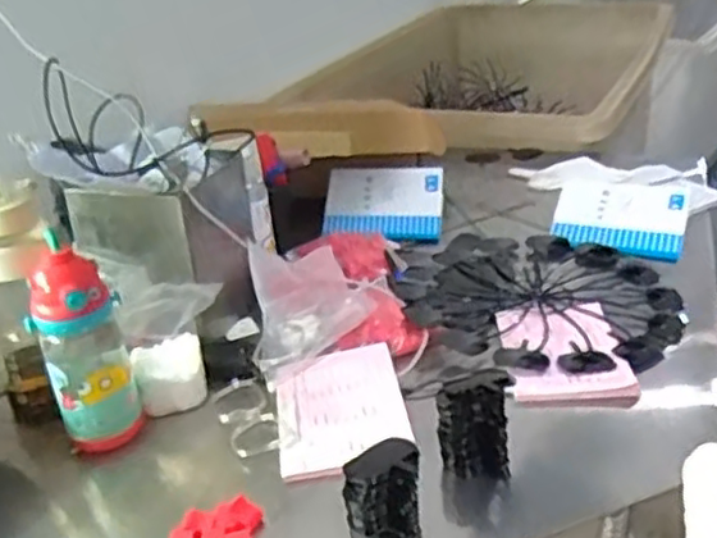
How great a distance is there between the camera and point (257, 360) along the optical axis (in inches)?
34.91

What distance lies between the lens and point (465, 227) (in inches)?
47.51

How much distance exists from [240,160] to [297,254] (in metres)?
0.159

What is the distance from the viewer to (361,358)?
2.933ft

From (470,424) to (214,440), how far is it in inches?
10.87

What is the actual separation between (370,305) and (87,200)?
33.5 cm

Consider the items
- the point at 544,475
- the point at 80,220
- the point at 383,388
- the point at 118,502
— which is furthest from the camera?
the point at 544,475

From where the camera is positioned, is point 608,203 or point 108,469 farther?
point 608,203

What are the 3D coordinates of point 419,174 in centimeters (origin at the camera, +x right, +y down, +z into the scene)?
(9.1, -14.1, 125.2)

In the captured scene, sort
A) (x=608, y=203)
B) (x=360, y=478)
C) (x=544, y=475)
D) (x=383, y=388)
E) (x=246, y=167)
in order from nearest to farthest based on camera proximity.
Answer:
(x=360, y=478), (x=383, y=388), (x=246, y=167), (x=608, y=203), (x=544, y=475)

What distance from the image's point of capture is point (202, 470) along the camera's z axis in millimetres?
799

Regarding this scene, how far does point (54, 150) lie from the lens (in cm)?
92.4

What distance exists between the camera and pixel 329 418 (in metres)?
0.821

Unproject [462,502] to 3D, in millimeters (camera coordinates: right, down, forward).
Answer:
(93, 208, 742)

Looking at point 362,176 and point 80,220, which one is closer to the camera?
point 80,220

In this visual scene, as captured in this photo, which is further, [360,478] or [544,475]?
[544,475]

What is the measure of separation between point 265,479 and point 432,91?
5.416ft

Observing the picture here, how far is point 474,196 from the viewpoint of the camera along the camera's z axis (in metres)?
1.305

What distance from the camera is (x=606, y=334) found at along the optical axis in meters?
0.916

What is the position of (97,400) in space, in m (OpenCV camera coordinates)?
(-0.250, 0.126, 0.800)

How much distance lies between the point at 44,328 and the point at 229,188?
0.347 metres

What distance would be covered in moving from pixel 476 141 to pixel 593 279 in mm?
470

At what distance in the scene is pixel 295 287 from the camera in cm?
100.2
